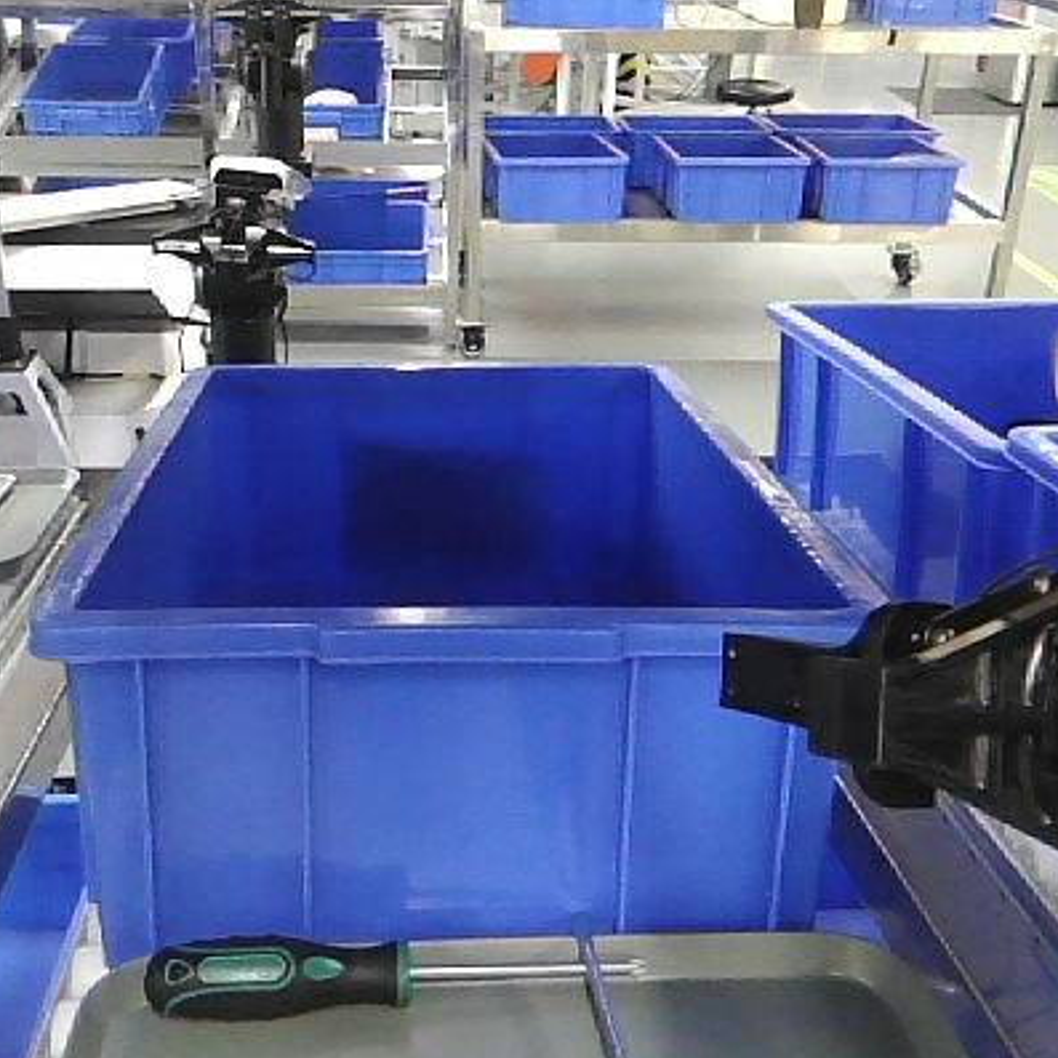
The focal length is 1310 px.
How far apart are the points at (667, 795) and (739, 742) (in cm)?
3.9
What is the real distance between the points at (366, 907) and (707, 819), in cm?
15.4
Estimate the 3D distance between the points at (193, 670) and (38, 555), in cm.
58.9
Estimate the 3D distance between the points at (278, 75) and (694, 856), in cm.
152.9
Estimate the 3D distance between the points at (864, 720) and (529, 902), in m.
0.351
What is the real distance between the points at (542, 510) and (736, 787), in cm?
44.7
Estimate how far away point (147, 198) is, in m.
1.835
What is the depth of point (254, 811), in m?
0.562
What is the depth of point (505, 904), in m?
0.578
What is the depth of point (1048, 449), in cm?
72.4
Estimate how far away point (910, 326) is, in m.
1.212
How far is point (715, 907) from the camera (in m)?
0.585
